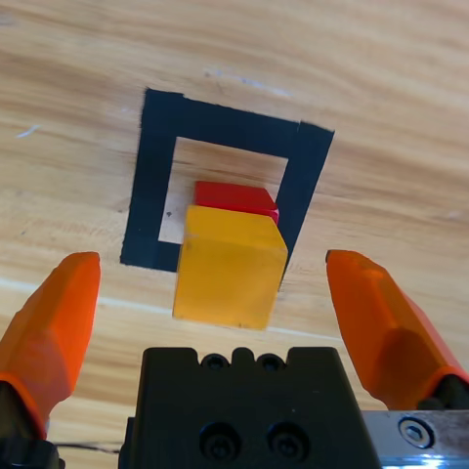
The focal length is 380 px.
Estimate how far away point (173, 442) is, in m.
0.064
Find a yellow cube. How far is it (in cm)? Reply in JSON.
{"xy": [233, 256], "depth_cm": 14.8}
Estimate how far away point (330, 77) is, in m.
0.194
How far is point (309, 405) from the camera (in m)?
0.070
